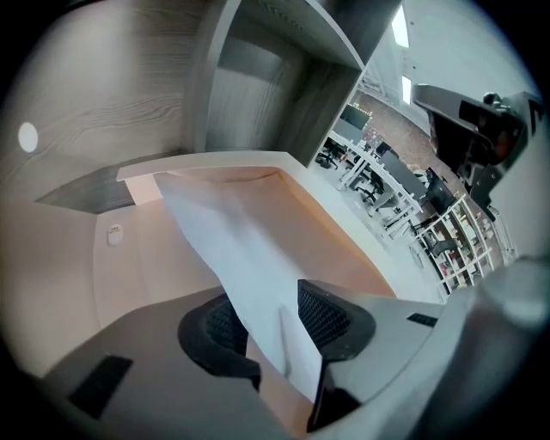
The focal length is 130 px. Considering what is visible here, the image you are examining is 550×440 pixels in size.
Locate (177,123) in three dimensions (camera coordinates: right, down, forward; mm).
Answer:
(-182, -178, 172)

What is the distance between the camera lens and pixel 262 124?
0.980 ft

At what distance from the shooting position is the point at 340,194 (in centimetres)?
192.0

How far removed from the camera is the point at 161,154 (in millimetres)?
195

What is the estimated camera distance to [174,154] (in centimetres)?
21.1

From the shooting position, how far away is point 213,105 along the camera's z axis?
0.643ft

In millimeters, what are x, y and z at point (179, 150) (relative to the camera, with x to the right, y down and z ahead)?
(-201, -143, 215)

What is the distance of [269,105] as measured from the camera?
26.0 cm

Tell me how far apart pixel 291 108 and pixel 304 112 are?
0.155 ft

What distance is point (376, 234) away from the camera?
5.044 ft

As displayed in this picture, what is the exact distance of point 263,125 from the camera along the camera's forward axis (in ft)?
1.00

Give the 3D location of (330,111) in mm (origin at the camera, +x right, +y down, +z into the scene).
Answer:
(123, -245, 230)

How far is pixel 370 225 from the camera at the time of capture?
5.325 ft
